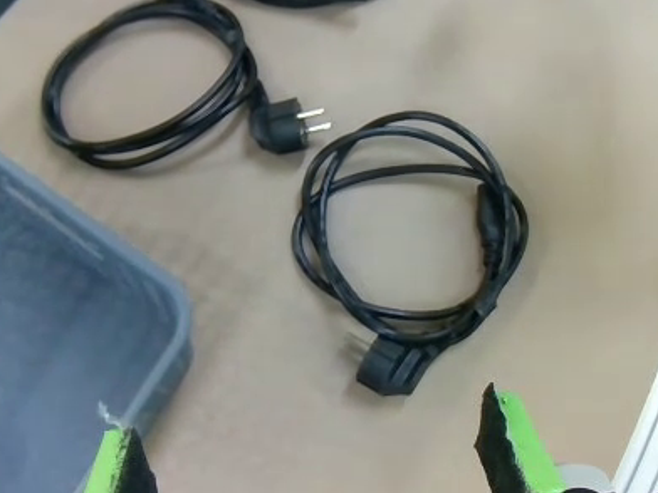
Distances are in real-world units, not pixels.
Any idea how far the spot at [229, 225] is from the spot at [259, 446]?
6 in
Any idea how far the spot at [287, 133] is from the spot at [274, 314]?
5 in
Any idea how far the spot at [247, 309] is from the spot at [324, 220]?
3 in
From where this photo was taken, how far away is the spot at [522, 349]?
16 in
